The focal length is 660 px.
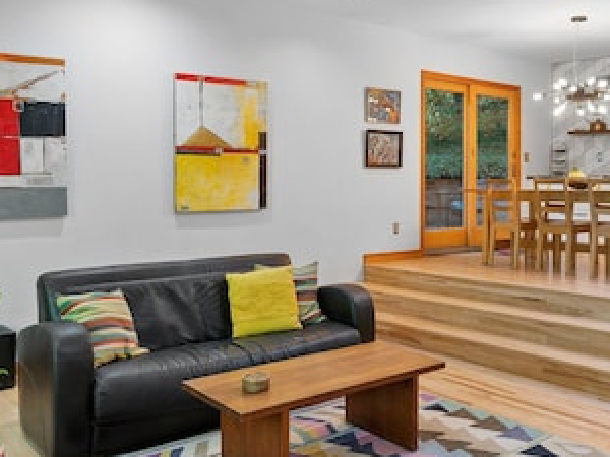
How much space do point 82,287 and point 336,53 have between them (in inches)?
140

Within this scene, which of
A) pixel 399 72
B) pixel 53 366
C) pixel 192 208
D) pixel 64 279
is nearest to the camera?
pixel 53 366

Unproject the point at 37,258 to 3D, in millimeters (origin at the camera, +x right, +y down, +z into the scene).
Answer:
(-1813, 200, 4385)

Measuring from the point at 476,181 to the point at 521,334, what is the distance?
10.7 ft

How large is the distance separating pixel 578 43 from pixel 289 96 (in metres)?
3.68

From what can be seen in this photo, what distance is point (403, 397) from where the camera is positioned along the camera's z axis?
3.32 m

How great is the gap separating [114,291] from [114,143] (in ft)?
4.85

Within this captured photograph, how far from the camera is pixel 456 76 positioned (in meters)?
7.40

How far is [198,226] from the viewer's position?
523 cm

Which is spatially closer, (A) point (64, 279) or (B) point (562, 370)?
(A) point (64, 279)

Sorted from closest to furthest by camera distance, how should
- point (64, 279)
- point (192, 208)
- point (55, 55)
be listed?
point (64, 279), point (55, 55), point (192, 208)

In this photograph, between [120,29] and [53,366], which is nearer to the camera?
[53,366]

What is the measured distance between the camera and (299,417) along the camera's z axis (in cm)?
372

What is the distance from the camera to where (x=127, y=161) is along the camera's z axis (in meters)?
4.78

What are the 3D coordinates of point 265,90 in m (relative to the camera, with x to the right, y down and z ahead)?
(-0.35, -1.18, 5.56)

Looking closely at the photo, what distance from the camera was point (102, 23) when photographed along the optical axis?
4590mm

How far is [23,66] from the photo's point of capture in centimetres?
421

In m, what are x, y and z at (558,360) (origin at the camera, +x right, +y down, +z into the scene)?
(1.61, 0.83, 4.48)

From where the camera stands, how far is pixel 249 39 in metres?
5.47

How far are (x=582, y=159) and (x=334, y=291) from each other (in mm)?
5865

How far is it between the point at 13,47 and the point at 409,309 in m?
3.77

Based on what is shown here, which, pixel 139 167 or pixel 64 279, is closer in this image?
pixel 64 279

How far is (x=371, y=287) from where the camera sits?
21.0ft
